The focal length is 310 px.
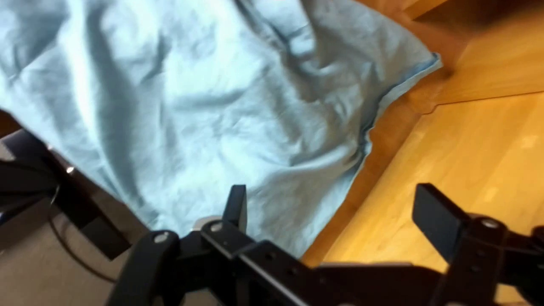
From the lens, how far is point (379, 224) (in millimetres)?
362

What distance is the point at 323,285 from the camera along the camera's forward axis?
7.7 centimetres

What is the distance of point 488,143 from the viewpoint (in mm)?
310

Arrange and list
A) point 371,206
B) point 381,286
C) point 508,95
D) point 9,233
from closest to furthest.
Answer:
point 381,286 < point 508,95 < point 371,206 < point 9,233

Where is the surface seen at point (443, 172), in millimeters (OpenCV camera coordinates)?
(181, 19, 333)

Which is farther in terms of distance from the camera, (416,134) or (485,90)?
(416,134)

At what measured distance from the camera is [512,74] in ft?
1.083

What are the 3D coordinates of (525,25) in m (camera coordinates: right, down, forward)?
(0.286, -0.147, 0.354)

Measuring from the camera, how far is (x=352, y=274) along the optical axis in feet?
0.303

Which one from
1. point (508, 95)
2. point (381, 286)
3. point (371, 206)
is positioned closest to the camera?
point (381, 286)

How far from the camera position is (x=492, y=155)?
0.973 ft

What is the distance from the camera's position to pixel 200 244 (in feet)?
0.370

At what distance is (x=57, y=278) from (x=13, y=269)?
0.132m

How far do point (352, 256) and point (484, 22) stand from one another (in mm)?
360

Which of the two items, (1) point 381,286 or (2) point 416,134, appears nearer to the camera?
(1) point 381,286

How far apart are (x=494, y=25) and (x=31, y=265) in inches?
53.47

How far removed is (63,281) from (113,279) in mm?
153

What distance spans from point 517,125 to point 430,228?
22.7 cm

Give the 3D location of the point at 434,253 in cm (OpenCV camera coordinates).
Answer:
(14.5, 8.9, 28.3)

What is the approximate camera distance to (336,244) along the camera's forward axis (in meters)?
0.407

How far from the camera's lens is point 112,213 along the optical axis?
1.061 meters

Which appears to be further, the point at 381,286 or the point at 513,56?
the point at 513,56

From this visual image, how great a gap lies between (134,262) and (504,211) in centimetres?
28.0
